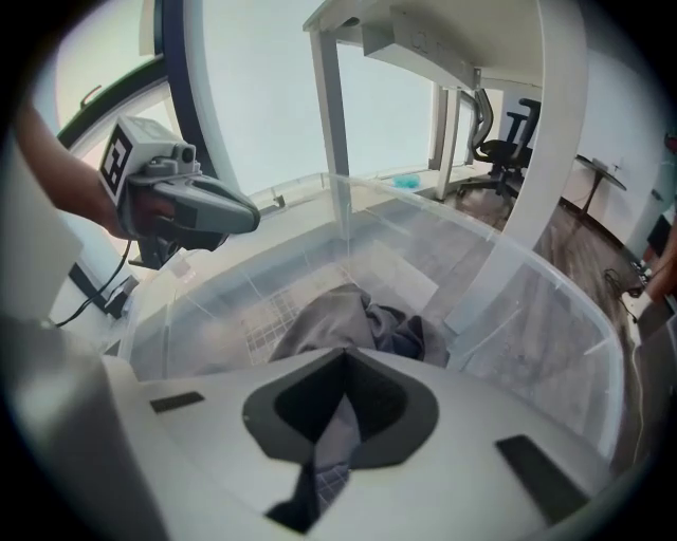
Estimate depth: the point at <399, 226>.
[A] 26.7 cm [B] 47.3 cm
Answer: [A] 26.7 cm
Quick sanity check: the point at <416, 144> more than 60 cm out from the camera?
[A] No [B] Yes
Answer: [B] Yes
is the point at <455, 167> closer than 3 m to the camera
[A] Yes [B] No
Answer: [A] Yes
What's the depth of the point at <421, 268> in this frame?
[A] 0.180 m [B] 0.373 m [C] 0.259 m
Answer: [C] 0.259 m
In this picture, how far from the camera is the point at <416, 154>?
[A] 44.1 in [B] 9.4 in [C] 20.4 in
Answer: [A] 44.1 in
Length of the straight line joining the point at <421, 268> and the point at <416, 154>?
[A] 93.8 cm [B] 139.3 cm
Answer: [B] 139.3 cm
